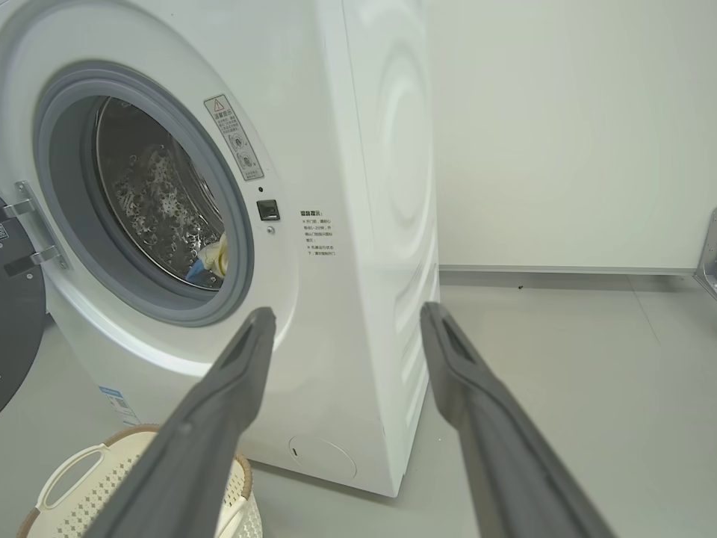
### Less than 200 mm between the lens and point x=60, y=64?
No

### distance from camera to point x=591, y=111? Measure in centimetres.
79.5 cm

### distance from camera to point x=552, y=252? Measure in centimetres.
96.3 cm

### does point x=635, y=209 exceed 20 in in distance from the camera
Yes

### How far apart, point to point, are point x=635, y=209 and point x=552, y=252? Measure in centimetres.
20.0 cm

